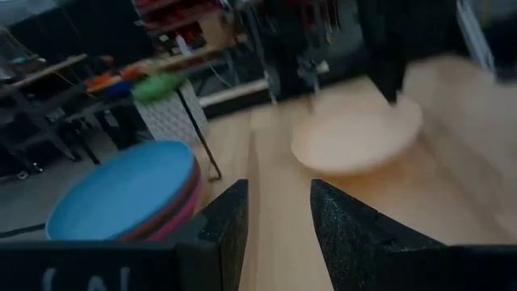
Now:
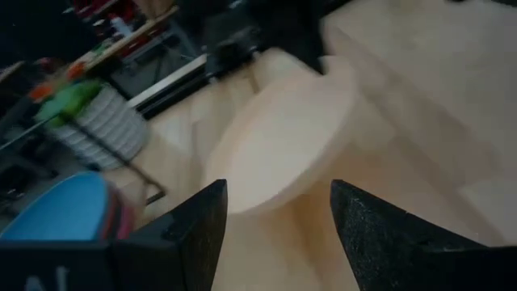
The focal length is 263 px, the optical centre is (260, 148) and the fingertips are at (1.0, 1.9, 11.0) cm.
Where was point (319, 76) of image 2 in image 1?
[389, 106]
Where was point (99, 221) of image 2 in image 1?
[180, 185]
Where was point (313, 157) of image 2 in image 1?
[372, 156]
